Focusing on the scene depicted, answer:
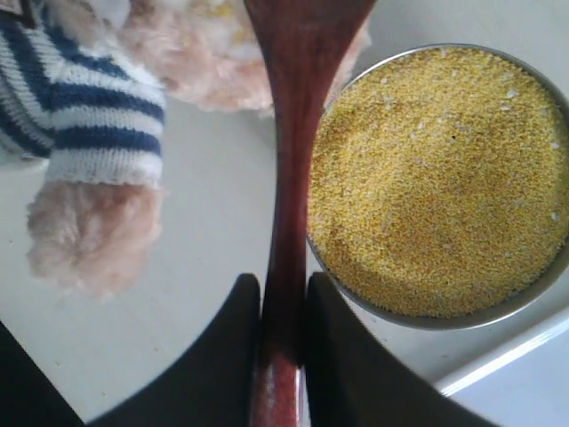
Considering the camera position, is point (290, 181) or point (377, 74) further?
point (377, 74)

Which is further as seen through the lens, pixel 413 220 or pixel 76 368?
pixel 76 368

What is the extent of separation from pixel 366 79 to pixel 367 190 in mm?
59

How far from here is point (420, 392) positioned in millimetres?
69

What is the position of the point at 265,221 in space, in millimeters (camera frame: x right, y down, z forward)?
(-13, 19, 308)

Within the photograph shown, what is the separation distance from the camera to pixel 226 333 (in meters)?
0.09

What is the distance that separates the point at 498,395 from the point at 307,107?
12.03 inches

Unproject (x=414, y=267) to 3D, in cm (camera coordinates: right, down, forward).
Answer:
(7.3, 4.0, 24.4)

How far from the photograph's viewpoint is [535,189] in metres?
0.23

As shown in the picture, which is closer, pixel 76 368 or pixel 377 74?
pixel 377 74

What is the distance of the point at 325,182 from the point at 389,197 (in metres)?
0.04

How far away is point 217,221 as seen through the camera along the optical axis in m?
0.31

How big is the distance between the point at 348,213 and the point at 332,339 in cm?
15.8

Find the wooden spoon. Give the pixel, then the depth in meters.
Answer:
(298, 107), 0.104 meters

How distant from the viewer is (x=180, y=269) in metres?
0.32

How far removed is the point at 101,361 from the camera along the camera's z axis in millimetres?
328

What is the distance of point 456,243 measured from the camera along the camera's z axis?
24.6cm

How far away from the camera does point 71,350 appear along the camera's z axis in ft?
1.07
